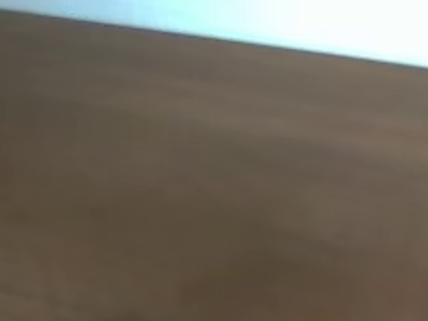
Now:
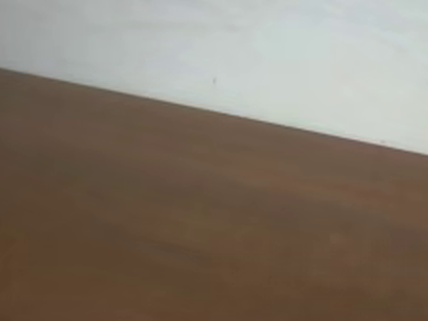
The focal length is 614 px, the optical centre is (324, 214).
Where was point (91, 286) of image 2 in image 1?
[252, 291]
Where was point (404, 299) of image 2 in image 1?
out of view
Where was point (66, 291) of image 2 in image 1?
[235, 299]
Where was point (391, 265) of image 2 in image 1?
out of view
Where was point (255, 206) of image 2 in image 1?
[375, 182]
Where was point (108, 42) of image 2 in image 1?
out of view
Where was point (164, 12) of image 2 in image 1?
out of view
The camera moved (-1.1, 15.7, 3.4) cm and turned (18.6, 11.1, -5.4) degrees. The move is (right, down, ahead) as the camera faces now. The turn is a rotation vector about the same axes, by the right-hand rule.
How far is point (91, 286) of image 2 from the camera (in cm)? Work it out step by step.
In image 1: (252, 291)
Lens distortion: small
Without the rotation = (252, 291) rotated by (-18.6, -11.1, 5.4) degrees = (93, 505)
Disparity in y = 505 − 286 = 219 px
Pixels from centre = 505 − 214 = 291 px
Depth = (focal length × move down − pixels from centre × move ahead) / disparity = (614 × 15.7 − 291 × 3.4) / 219 = (9639.8 − 989.4) / 219 = 8650.4 / 219 = 39.5 cm
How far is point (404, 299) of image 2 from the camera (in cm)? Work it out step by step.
In image 1: out of view, so can't triangulate
Depth ≈ 41.4 cm
